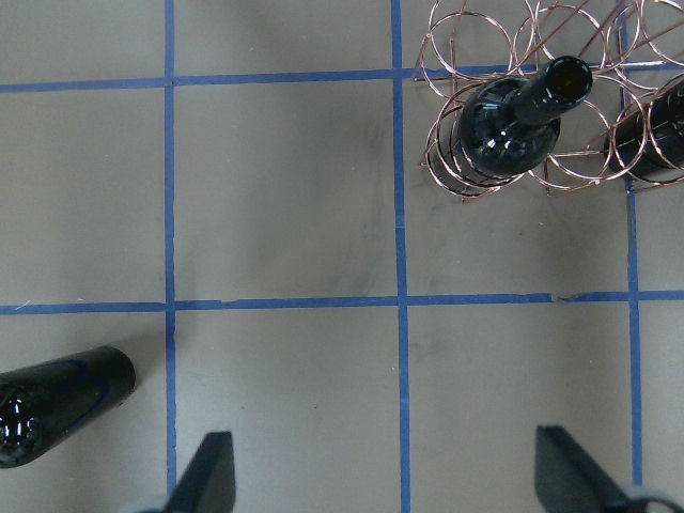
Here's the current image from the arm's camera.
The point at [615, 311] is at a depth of 19.9 in.
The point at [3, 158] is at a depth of 20.8 in.
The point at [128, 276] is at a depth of 20.6 in.
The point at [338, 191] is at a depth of 20.3 in.
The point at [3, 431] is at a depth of 13.8 in.
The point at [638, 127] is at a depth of 16.7 in.
